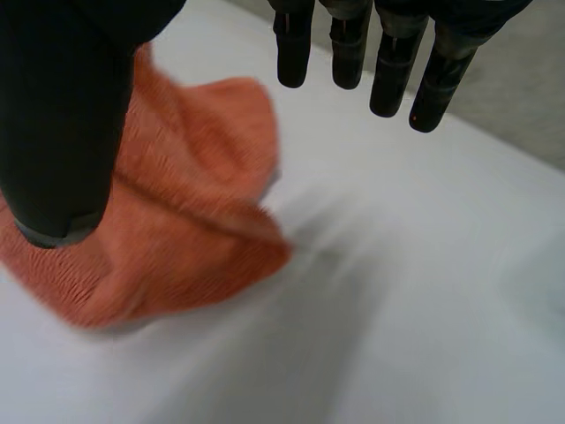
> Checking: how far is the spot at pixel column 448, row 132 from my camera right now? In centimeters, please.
Its depth is about 53.7 centimeters.
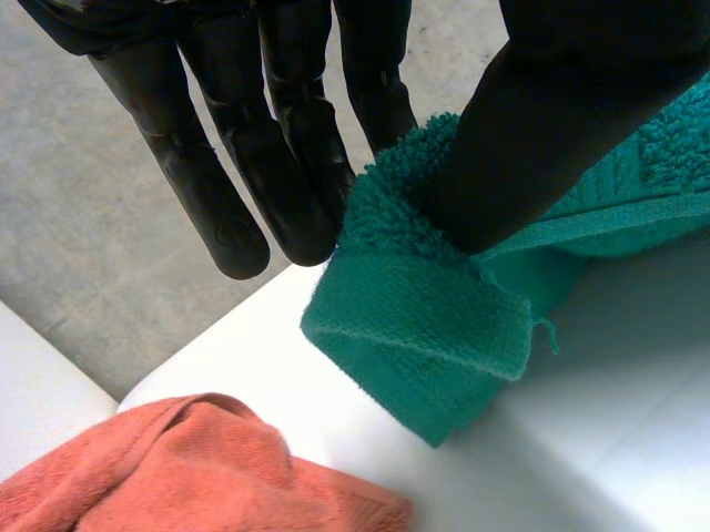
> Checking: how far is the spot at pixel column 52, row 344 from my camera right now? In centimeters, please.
Its depth is about 60.4 centimeters.
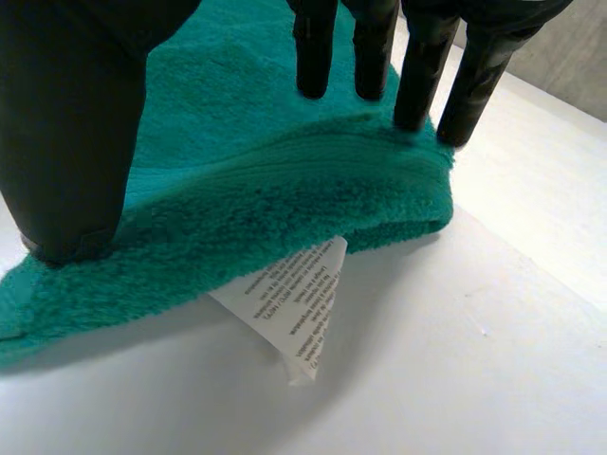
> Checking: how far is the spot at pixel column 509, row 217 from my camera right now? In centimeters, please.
Its depth is about 23.0 centimeters.
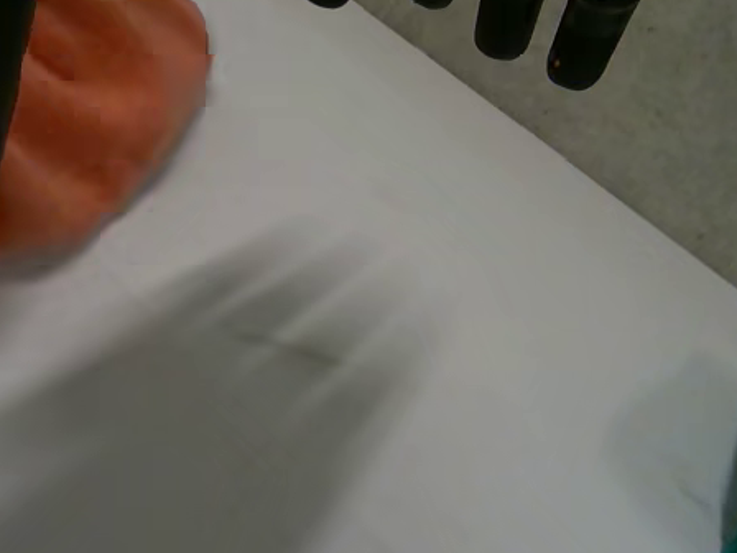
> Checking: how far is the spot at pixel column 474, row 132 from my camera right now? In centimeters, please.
Its depth is about 57.4 centimeters.
